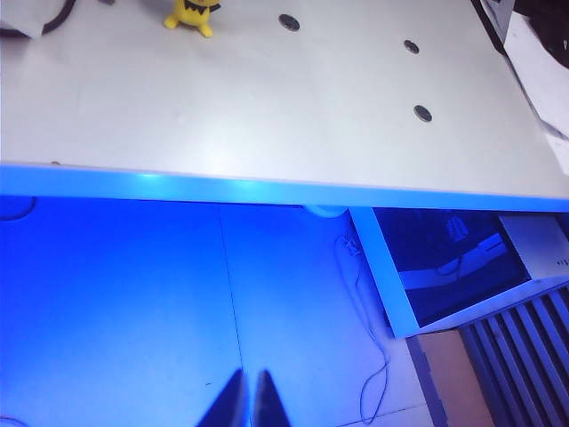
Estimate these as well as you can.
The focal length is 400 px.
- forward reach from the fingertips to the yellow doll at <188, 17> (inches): 9.0
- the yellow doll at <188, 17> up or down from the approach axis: up
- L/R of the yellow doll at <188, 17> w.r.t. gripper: left
